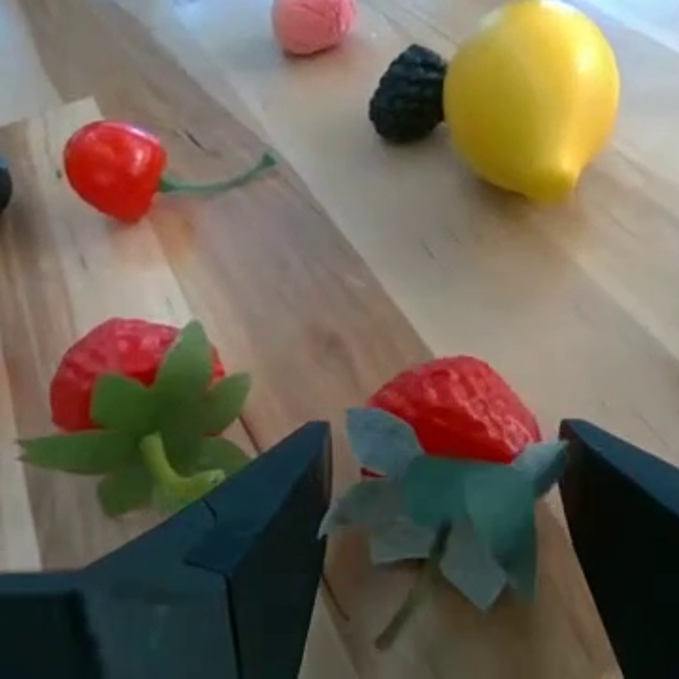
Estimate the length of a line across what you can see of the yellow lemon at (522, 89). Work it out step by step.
Physical size ≈ 4.2 cm
Edges: (461, 48), (602, 142)
Size in pixels = √((602 − 461)² + (142 − 48)²) = 169 px
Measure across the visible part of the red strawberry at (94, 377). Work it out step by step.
Physical size ≈ 2.4 cm
Edges: (51, 412), (160, 325)
Size in pixels = √((160 − 51)² + (412 − 325)²) = 139 px
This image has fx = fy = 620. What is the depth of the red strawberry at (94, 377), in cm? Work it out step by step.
Depth = focal length × physical size ÷ size in pixels = 620 × 2.4 ÷ 139 = 10.7 cm
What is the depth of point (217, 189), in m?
0.18
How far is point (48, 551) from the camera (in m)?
0.12
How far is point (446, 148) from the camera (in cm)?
18.1
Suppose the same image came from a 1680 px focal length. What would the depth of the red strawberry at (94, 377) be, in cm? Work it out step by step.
Depth = focal length × physical size ÷ size in pixels = 1680 × 2.4 ÷ 139 = 29.0 cm
